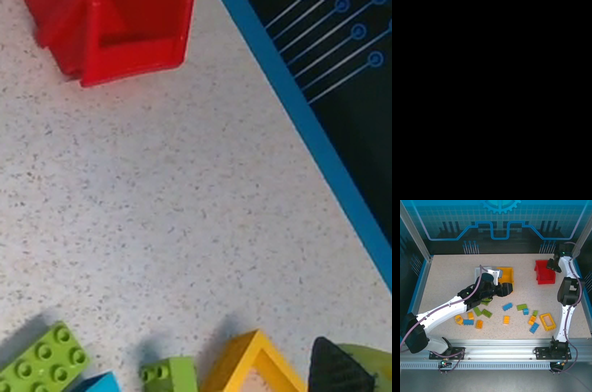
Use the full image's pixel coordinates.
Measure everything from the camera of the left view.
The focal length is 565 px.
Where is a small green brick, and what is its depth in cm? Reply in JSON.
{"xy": [170, 381], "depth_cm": 35.9}
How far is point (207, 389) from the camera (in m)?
0.39
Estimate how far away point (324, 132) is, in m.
0.68
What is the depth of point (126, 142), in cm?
47.2
